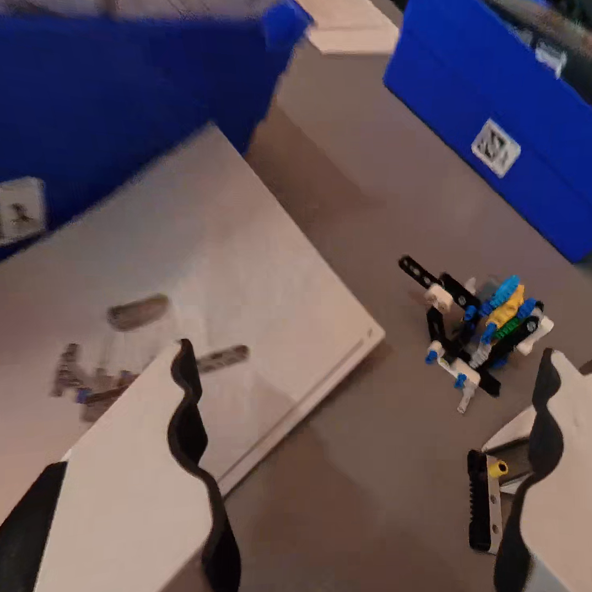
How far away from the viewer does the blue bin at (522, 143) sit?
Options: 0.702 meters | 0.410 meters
0.410 meters

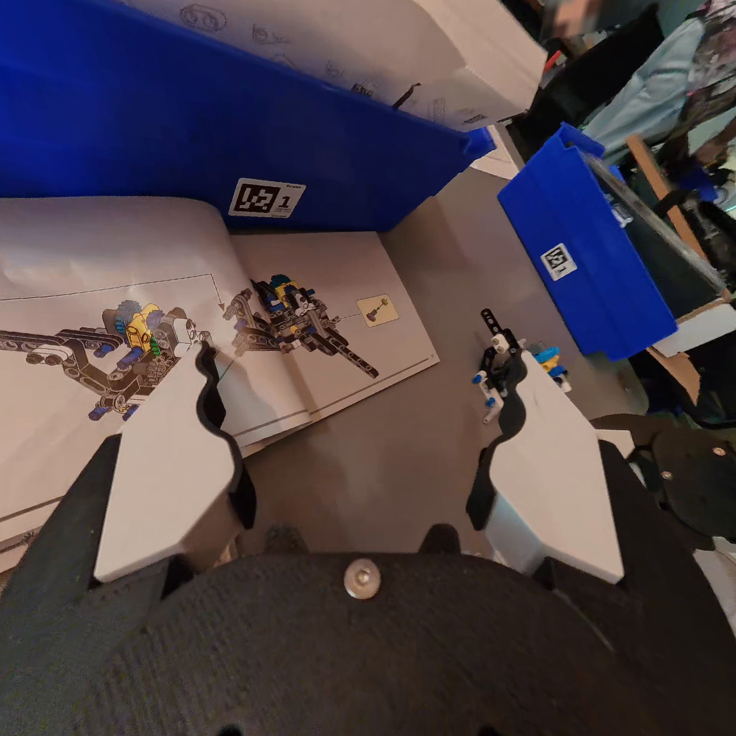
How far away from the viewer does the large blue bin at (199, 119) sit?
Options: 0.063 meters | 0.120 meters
0.120 meters

